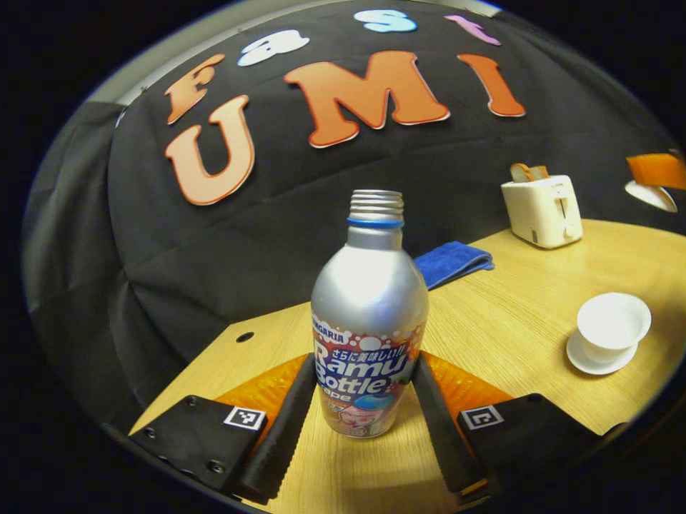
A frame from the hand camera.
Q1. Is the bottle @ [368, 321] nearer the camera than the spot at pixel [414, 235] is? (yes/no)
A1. Yes.

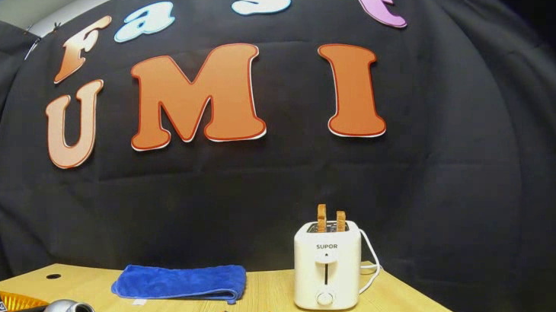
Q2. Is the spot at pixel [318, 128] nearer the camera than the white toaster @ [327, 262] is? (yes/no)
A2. No.

